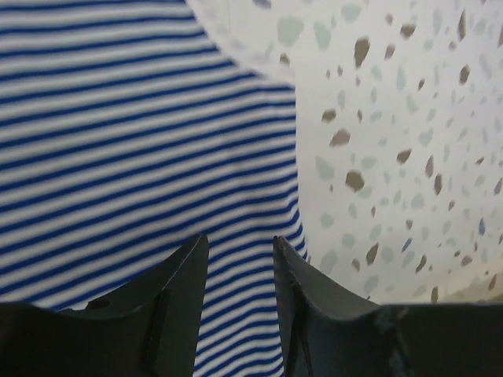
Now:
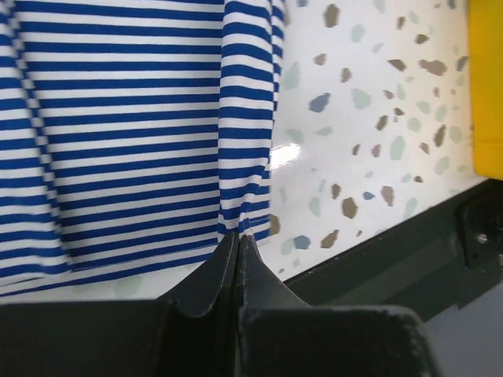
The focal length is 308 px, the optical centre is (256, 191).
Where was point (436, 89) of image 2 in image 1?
out of view
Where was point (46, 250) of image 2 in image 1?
out of view
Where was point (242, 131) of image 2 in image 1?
out of view
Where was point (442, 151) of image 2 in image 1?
out of view
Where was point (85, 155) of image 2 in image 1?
out of view
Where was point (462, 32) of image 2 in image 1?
out of view
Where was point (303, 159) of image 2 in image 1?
out of view
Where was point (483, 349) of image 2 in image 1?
out of view
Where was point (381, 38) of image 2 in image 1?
out of view
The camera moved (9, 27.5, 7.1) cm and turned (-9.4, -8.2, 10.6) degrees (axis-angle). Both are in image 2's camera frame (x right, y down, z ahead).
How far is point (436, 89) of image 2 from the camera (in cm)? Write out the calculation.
Same point in image 1: out of view, so can't triangulate
Depth by eye ≈ 26.3 cm
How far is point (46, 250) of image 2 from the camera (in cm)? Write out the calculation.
Same point in image 1: out of view, so can't triangulate
Depth by eye ≈ 17.0 cm
